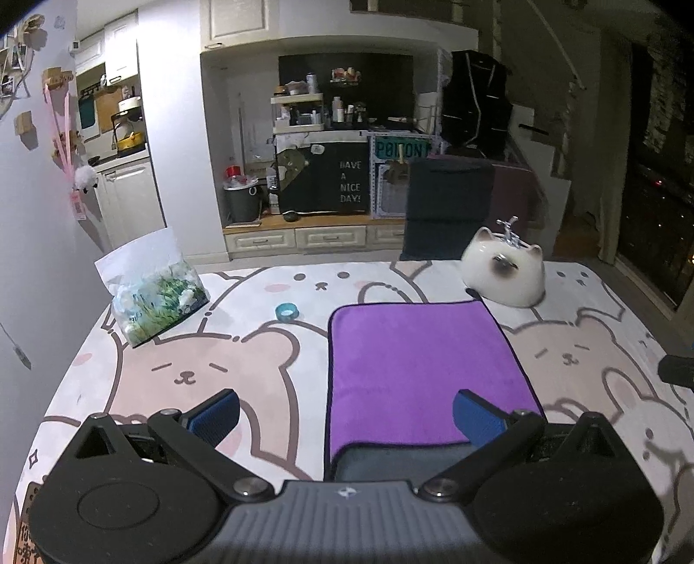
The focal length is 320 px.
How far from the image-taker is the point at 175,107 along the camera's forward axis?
1.47 metres

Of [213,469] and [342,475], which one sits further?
[342,475]

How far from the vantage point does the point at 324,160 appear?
6.214 ft

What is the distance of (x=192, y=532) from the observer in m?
0.04

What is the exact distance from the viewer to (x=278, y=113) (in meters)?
1.76

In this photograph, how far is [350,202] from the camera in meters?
2.08

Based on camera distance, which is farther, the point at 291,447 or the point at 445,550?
the point at 291,447

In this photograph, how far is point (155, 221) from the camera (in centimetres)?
196.3

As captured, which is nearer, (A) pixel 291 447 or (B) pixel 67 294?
(A) pixel 291 447

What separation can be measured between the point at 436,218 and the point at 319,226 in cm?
103.0

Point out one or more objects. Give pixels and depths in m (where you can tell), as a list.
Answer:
- purple towel (417, 369): 0.441 m
- small teal ring (286, 310)
- white cat-shaped ceramic pot (505, 278): 0.530 m

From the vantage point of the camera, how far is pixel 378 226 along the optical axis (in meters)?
2.10

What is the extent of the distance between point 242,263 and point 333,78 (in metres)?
1.39

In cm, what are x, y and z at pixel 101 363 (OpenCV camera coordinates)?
(-42.6, 8.0, 44.4)

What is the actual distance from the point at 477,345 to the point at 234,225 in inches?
78.87

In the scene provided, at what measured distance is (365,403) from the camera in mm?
398

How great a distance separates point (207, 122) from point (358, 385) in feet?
6.43

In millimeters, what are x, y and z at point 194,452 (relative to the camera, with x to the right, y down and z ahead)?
(-39, 34, 71)
